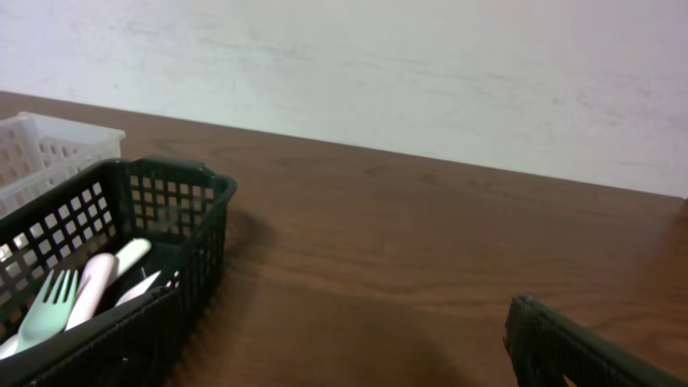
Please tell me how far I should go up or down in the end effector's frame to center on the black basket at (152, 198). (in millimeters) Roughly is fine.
70 millimetres down
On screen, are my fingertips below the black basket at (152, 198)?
yes
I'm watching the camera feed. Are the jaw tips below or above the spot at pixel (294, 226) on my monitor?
below
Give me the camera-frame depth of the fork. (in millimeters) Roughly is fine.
243 millimetres
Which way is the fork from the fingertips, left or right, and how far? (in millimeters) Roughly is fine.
209 millimetres to the left
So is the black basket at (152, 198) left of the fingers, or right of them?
left
